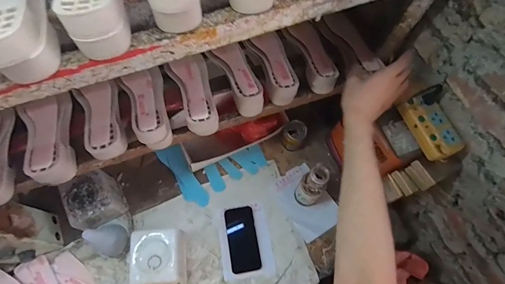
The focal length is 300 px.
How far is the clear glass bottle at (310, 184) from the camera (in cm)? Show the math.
Edge pixels: (327, 168), (298, 202)
Actual size parallel to the image plane ≈ 11.2 cm
Size in the image = √((327 - 298)² + (202 - 168)²) = 45 px
Depth = focal length · actual size / size in the image = 300 · 11.2 / 45 = 74.7 cm
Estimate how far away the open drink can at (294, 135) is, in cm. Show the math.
Edge pixels: (294, 119), (294, 150)
Actual size parallel to the image plane ≈ 8.9 cm
Size in the image = 150 - 119 = 31 px
Depth = focal length · actual size / size in the image = 300 · 8.9 / 31 = 86.1 cm
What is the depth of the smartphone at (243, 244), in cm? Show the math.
Edge pixels: (236, 207), (247, 272)
Actual size parallel to the image plane ≈ 17.0 cm
Size in the image = √((247 - 236)² + (272 - 207)²) = 66 px
Depth = focal length · actual size / size in the image = 300 · 17.0 / 66 = 77.3 cm
